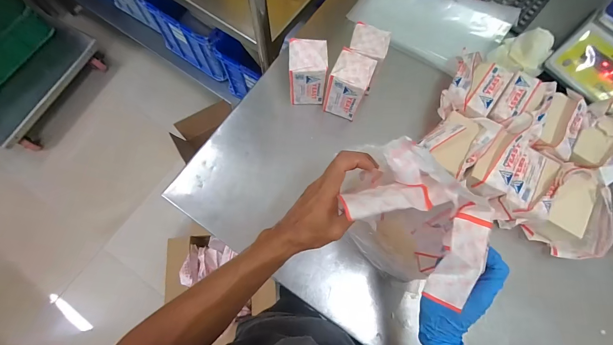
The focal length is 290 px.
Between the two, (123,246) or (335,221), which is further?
(123,246)

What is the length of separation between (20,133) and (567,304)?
2105mm

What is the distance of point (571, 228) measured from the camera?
50.9 cm

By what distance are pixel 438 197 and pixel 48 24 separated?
218.1cm

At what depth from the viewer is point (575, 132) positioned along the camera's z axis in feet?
1.793

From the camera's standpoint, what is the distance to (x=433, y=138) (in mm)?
529

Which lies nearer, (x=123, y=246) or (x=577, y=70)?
(x=577, y=70)

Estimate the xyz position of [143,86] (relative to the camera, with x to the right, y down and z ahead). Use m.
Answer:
(-1.082, -0.571, 1.932)

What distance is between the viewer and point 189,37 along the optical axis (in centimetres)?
116.9

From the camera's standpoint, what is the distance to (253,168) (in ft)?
1.906

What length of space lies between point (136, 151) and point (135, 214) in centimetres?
62.6

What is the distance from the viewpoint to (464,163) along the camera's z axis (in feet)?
1.721

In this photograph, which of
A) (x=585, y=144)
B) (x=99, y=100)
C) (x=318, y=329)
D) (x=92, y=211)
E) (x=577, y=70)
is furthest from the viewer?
(x=92, y=211)

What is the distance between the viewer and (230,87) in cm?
128.2

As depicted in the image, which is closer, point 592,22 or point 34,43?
point 592,22

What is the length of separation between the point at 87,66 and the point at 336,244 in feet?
5.704

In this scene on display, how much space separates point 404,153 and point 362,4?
22.06 inches

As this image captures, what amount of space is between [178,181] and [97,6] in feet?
5.783

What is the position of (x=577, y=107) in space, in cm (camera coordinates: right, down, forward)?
(51.1, -12.2, 54.9)

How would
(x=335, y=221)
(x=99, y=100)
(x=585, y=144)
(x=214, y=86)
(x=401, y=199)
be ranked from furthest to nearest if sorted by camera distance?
(x=99, y=100) > (x=214, y=86) > (x=585, y=144) > (x=335, y=221) > (x=401, y=199)

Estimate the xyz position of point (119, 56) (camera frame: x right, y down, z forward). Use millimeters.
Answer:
(-1174, -728, 1826)

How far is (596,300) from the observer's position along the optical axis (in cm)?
55.8

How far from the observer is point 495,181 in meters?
0.513
